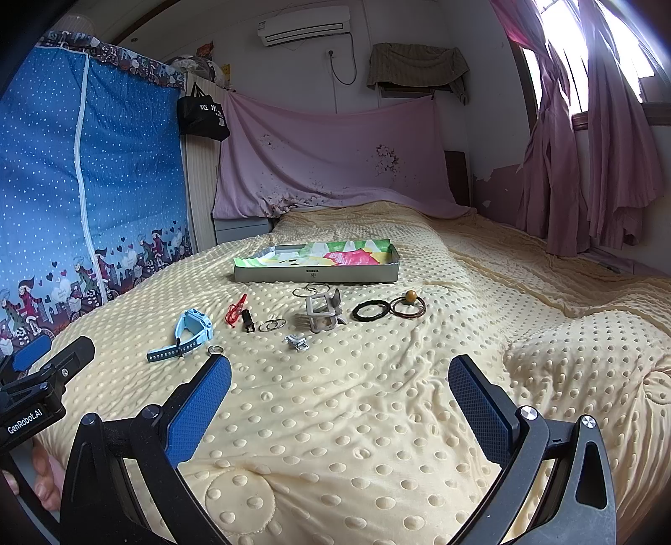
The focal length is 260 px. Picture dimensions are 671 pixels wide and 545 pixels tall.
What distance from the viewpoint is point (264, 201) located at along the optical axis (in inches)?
61.96

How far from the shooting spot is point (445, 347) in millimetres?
282

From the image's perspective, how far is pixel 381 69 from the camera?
57.76 inches

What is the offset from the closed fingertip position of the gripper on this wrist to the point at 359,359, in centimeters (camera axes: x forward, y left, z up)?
(14.5, -2.3, -4.8)

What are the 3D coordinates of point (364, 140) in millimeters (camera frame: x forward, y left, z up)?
(1747, -209, 1082)

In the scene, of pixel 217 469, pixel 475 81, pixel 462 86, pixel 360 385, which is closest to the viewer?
pixel 217 469

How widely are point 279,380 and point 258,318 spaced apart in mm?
157

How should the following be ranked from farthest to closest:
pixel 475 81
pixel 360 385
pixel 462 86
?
1. pixel 462 86
2. pixel 475 81
3. pixel 360 385

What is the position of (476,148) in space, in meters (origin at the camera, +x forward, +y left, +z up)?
(1.541, -1.049, 1.012)

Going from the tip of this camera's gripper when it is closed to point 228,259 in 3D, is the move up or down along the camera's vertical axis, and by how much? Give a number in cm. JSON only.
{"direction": "up", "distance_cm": 10.3}

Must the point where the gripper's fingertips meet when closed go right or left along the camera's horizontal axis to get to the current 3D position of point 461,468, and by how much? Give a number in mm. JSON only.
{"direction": "right", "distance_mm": 92}

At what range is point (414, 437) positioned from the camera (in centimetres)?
17.3

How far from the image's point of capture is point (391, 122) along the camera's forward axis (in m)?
1.694

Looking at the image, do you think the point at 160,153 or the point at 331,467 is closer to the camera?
the point at 331,467

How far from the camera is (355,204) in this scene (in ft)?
5.060

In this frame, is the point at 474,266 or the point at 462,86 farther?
the point at 462,86

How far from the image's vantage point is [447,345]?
0.936ft

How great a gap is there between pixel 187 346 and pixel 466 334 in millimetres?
373

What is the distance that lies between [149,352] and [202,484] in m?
0.212

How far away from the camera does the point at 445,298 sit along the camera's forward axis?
1.301 feet

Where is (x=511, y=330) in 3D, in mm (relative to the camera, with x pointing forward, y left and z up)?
(367, -302, -84)

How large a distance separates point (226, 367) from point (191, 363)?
0.698 feet

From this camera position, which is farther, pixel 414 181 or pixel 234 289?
pixel 414 181

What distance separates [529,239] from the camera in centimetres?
88.8

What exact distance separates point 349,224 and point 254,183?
82.0 cm

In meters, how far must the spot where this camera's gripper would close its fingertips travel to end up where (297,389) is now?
0.123

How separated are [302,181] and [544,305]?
63.00 inches
